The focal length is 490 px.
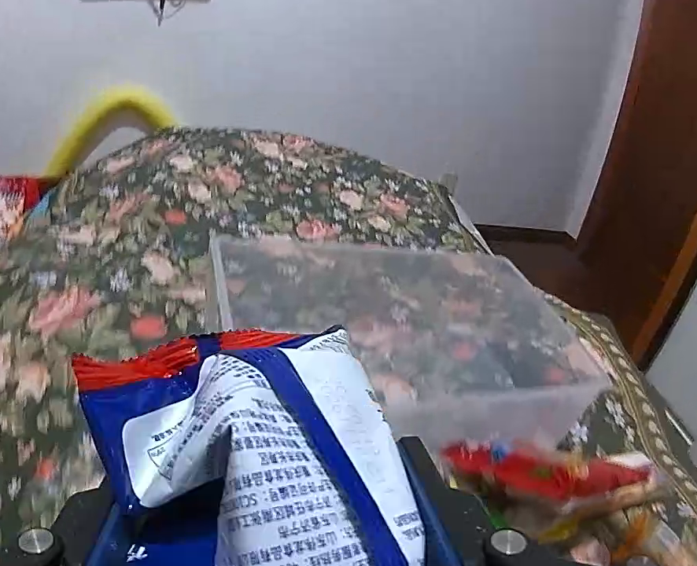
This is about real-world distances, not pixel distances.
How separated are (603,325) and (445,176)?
1564mm

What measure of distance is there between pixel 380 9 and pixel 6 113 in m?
1.281

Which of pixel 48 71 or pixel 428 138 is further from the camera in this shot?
pixel 428 138

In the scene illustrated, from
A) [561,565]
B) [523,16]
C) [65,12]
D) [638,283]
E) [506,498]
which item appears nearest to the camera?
[561,565]

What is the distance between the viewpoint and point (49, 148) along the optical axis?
4.305ft

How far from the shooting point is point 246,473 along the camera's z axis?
0.074 m

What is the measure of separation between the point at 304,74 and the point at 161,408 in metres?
1.615

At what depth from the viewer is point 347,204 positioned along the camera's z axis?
0.725m

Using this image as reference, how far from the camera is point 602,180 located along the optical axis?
211.3cm

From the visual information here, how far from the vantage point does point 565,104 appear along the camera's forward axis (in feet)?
6.421

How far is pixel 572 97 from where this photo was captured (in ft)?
6.397

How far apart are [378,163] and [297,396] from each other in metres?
0.794

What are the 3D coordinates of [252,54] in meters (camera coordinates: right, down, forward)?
(-0.287, -0.747, 1.426)

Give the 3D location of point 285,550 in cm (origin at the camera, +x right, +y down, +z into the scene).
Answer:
(-0.9, 4.2, 6.7)

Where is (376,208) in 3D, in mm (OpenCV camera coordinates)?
(44, -113, 733)

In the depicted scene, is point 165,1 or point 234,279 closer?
point 234,279

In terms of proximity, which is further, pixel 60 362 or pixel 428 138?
pixel 428 138

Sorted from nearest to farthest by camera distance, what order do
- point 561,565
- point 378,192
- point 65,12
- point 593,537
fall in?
point 561,565 → point 593,537 → point 378,192 → point 65,12

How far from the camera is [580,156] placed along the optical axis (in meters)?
2.163

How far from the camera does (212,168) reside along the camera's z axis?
26.32 inches

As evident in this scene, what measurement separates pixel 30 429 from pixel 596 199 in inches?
96.15

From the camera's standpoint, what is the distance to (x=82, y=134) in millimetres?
1327

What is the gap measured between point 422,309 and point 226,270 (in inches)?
6.61
